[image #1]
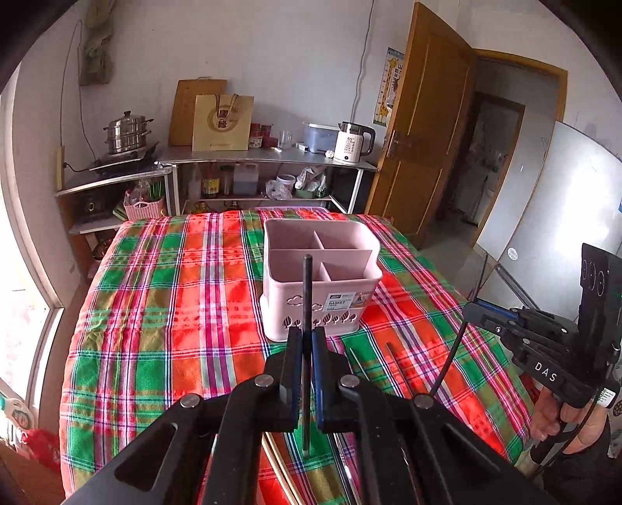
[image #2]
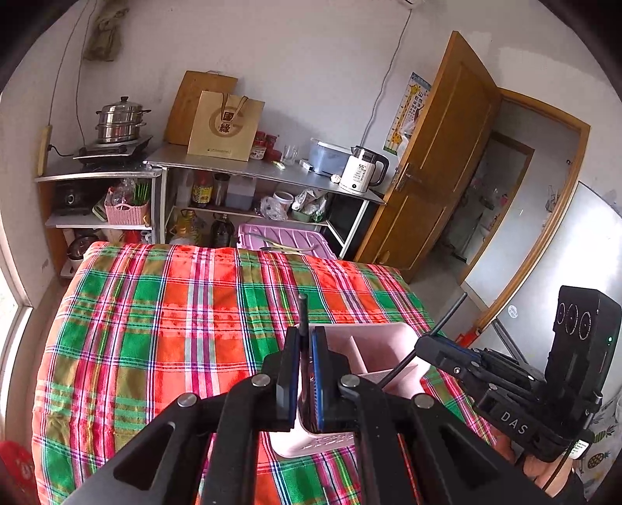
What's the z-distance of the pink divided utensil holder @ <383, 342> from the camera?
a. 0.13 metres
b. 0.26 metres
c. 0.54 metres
b
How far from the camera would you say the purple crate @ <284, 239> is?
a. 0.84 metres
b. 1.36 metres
b
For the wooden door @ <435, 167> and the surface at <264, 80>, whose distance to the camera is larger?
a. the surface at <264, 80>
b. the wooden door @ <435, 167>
b
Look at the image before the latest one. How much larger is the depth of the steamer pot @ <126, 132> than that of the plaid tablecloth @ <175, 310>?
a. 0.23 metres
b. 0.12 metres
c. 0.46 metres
c
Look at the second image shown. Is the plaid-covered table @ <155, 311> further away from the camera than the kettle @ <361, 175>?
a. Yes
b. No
b
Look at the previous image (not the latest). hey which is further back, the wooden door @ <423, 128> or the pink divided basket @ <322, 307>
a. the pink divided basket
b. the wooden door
b
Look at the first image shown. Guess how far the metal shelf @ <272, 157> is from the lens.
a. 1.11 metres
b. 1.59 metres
a
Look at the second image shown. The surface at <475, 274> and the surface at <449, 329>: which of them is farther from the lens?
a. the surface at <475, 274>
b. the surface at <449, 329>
a
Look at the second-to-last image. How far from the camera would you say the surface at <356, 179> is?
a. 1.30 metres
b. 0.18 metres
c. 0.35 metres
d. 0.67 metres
a
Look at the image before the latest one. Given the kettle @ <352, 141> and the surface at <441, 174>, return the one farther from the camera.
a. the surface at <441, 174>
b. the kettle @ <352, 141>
a
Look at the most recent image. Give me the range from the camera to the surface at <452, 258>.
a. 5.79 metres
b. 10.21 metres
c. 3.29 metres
c
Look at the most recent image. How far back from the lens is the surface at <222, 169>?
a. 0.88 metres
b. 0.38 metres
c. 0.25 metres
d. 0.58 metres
a
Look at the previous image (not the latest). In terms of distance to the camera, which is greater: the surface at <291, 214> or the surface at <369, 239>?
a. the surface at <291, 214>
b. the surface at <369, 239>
a
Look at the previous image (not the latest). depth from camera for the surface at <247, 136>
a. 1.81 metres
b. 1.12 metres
b
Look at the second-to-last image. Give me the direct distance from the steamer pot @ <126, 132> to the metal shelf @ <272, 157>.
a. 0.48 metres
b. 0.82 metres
b
